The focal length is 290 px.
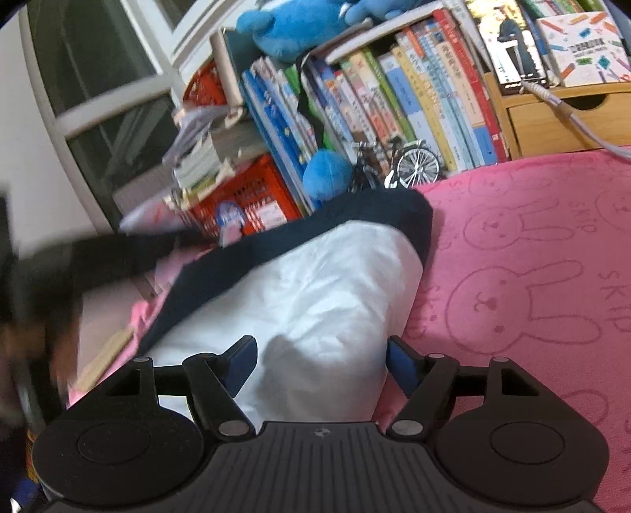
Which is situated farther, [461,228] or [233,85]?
[233,85]

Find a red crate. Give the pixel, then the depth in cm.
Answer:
[245, 200], 55.5 cm

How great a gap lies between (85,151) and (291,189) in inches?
22.34

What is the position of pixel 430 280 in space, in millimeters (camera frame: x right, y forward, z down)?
(82, 214, 6)

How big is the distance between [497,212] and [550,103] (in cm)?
17.4

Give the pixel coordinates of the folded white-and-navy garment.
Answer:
[316,292]

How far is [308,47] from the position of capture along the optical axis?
0.359 m

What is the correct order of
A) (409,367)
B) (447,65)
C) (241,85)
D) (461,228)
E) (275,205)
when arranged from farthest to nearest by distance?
(275,205)
(241,85)
(447,65)
(461,228)
(409,367)

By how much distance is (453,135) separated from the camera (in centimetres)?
36.1

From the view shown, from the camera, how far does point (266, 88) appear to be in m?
0.404

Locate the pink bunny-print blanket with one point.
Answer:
(533, 283)

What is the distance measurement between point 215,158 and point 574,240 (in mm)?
496

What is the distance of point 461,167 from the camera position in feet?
1.243

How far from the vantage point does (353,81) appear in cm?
37.5

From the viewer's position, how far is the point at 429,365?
94mm

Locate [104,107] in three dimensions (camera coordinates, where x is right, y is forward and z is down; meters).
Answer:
(-0.579, 0.533, -0.441)

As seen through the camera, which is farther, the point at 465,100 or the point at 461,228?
the point at 465,100

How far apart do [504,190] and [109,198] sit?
78.8 centimetres

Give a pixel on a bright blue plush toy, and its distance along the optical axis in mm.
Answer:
(292, 23), 325 mm

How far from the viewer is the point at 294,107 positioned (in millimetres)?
416

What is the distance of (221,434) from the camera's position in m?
0.054
